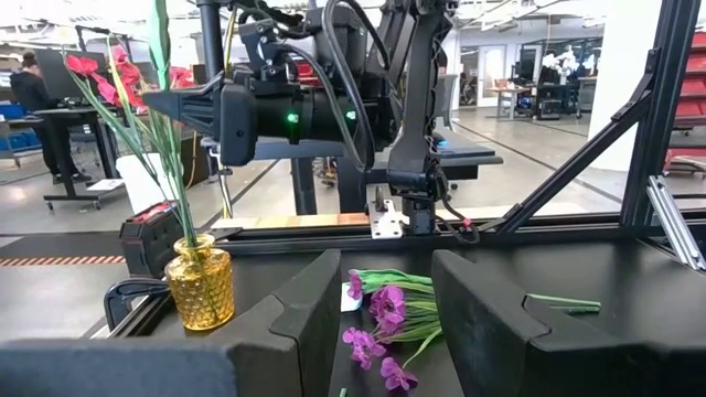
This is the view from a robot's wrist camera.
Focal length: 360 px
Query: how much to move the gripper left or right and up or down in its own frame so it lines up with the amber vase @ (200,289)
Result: left by 18.7 centimetres and down by 17.4 centimetres
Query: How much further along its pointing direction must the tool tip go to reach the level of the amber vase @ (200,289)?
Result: 24.6 centimetres
